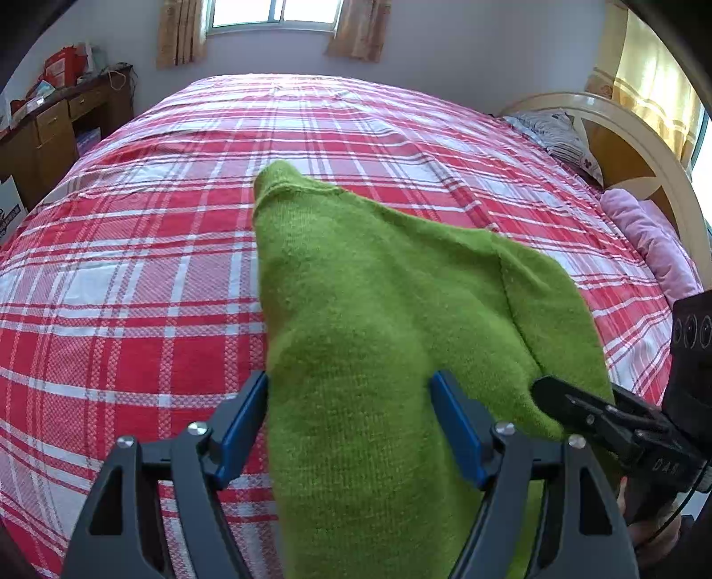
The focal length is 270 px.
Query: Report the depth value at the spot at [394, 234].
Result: About 14.9 centimeters.
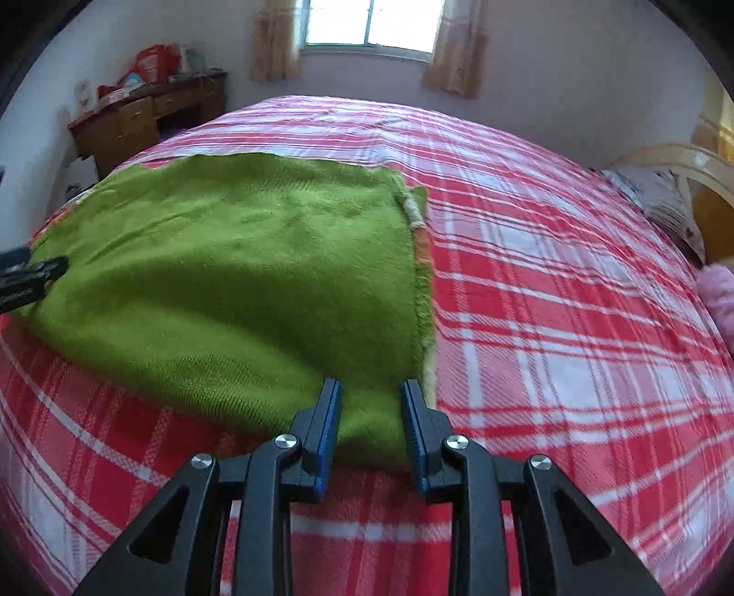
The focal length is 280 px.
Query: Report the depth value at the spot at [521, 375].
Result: About 14.5 centimeters.
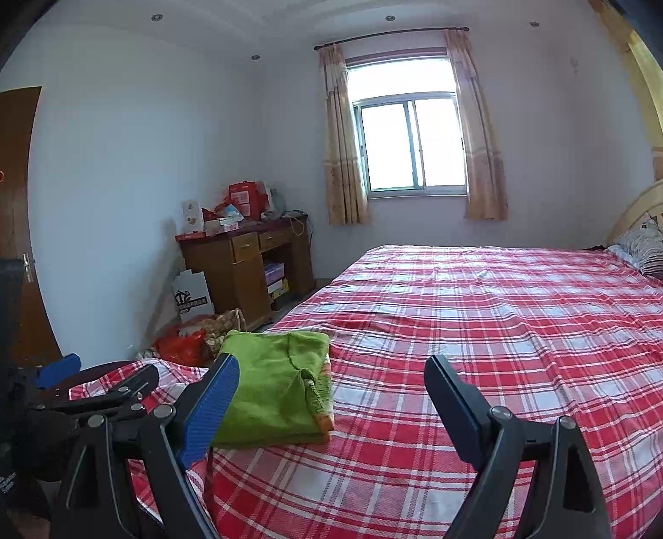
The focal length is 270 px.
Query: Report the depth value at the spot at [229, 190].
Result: About 226.5 centimeters.
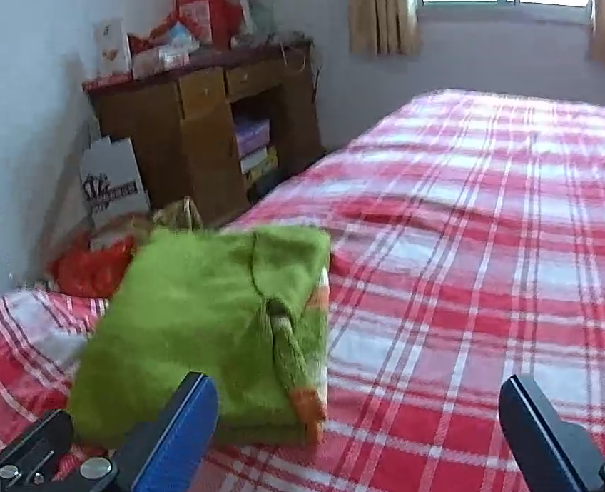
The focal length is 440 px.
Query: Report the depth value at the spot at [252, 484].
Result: About 25.9 centimeters.
